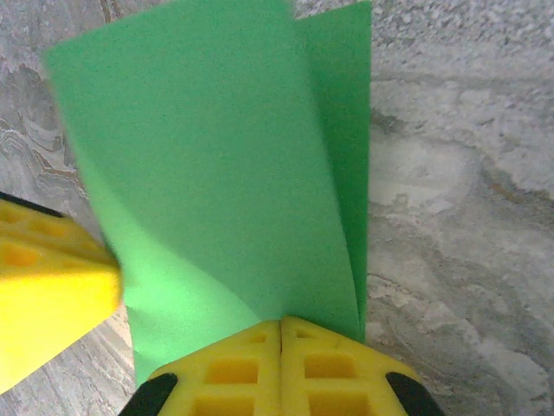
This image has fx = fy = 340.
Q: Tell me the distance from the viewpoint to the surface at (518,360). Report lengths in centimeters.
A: 6.5cm
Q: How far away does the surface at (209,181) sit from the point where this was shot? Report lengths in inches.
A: 3.9in
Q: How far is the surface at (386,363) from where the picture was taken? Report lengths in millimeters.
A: 67mm
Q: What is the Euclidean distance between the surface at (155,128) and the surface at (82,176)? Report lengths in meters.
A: 0.064m
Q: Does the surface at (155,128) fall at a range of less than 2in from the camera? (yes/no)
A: no
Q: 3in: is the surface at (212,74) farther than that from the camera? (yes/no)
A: yes
